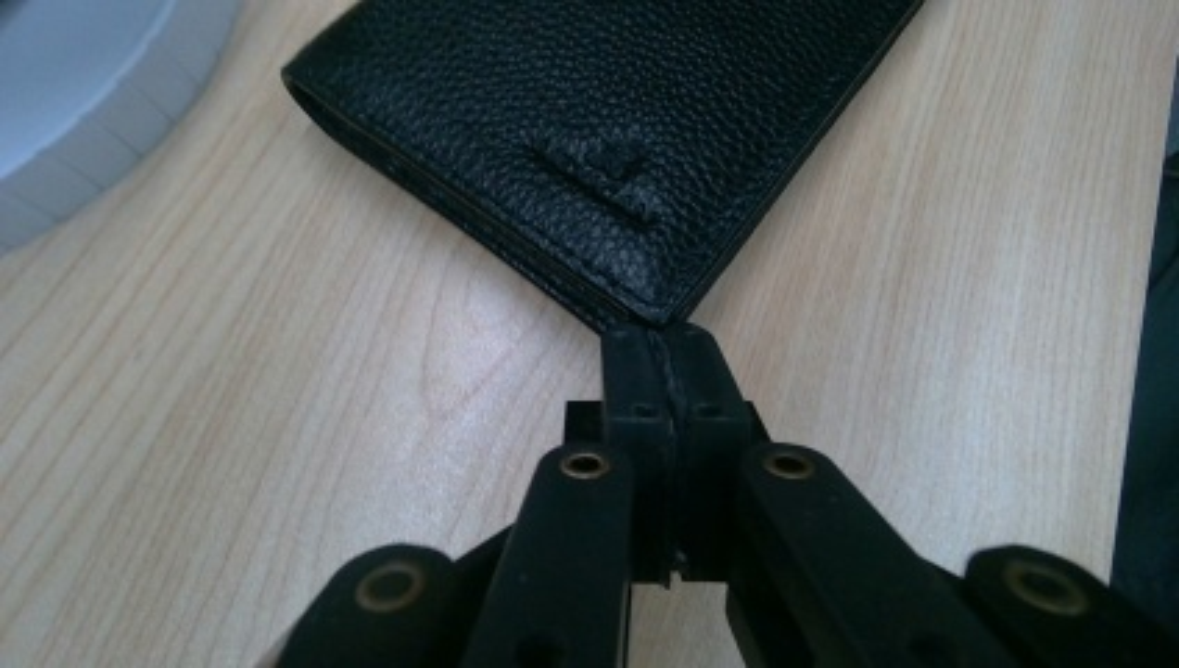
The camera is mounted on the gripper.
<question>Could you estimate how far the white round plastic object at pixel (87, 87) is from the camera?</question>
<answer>approximately 11.7 centimeters</answer>
